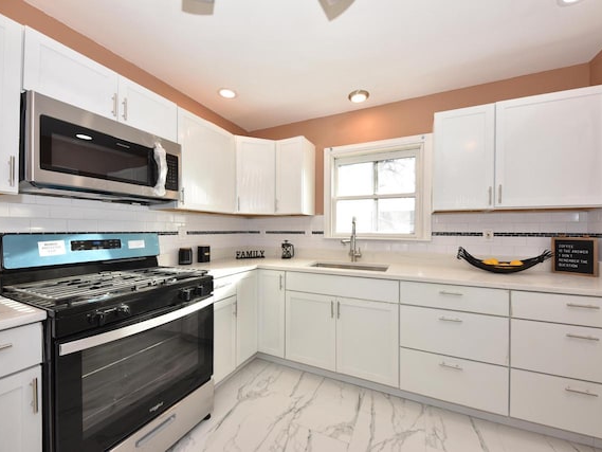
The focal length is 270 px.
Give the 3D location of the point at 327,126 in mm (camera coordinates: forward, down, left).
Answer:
(2880, -1074, -291)

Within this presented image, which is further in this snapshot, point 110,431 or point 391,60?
point 391,60

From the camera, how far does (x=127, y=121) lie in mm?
1697

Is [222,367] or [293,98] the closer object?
[222,367]

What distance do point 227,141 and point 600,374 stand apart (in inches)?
120

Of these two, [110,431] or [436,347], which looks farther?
[436,347]

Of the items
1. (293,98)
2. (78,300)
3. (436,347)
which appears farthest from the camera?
(293,98)

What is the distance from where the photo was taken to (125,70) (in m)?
1.98

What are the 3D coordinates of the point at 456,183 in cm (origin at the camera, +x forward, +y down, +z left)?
(203, -33, -120)

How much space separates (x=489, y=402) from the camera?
1637 millimetres

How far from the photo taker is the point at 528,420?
1.55 metres

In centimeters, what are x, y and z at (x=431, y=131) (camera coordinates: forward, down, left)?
(239, -85, -118)

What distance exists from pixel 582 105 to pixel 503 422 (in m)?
2.10

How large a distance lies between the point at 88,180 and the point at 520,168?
2679mm

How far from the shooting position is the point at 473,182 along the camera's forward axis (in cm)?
197

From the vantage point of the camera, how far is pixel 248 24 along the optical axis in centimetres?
164

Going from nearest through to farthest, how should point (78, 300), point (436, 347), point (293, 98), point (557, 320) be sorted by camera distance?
1. point (78, 300)
2. point (557, 320)
3. point (436, 347)
4. point (293, 98)

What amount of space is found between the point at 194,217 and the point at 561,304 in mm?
2791

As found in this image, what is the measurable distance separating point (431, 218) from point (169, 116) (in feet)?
7.51

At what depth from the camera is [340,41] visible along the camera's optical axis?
1765 millimetres

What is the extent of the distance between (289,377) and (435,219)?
73.3 inches

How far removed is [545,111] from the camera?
176 centimetres

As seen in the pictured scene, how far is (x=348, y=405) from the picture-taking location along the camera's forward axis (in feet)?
6.13
